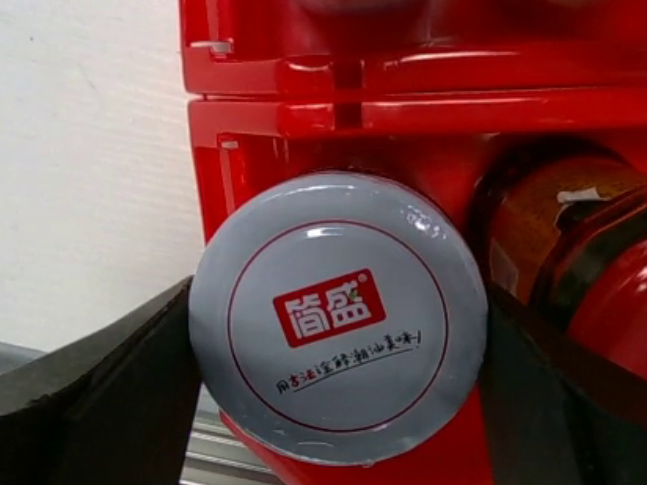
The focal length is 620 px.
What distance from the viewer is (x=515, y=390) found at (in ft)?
0.344

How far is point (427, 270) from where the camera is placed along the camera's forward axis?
0.115m

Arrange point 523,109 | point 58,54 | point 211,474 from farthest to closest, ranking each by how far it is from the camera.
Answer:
point 211,474
point 58,54
point 523,109

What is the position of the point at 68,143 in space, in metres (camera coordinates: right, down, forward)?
(-0.098, -0.038, 0.243)

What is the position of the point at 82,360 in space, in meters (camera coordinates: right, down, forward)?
(-0.037, 0.018, 0.097)

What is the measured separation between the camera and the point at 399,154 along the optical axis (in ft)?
0.722

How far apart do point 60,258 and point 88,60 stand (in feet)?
0.261

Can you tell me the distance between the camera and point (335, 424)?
0.405ft

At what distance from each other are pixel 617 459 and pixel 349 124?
4.31 inches

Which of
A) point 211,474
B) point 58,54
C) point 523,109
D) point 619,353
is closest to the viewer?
point 619,353

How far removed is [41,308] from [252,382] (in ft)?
0.562

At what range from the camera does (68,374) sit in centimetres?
9.1

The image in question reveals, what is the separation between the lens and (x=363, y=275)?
116mm

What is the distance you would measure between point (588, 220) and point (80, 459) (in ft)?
0.350

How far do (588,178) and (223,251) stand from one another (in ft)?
0.326

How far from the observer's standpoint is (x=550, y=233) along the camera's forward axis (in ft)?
0.468

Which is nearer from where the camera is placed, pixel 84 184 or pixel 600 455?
pixel 600 455

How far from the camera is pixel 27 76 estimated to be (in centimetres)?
23.7

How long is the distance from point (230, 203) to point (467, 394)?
10.5 cm

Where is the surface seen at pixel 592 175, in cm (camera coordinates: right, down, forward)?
(7.3, -1.8, 16.0)

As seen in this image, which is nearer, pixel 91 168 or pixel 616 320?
pixel 616 320

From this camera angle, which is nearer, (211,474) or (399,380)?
(399,380)

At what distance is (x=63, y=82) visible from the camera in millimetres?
237
